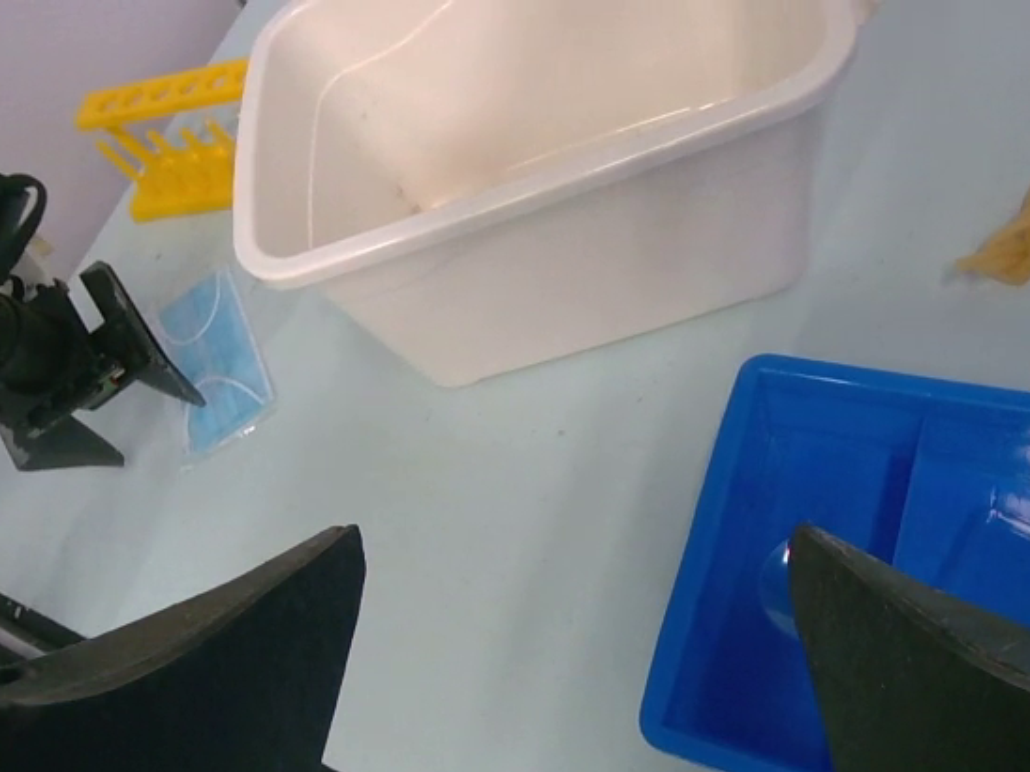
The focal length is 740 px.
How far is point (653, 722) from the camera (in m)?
0.324
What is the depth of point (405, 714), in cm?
45.1
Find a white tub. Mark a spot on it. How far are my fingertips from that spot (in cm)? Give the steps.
Where the fingertips would meet: at (572, 538), depth ≈ 14.9 cm
White tub: at (521, 183), depth ≈ 34.3 cm
Ahead = object depth − fingertip depth = 34.3 − 14.9 = 19.4 cm
Right of the fingertips ≈ -2.5 cm
Down from the fingertips ≈ -14.4 cm
Total distance = √(ahead² + right² + down²) = √(19.4² + (-2.5)² + (-14.4)²) = 24.3 cm
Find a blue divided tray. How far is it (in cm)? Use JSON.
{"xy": [1023, 502], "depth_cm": 38.2}
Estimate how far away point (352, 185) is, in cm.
51.1
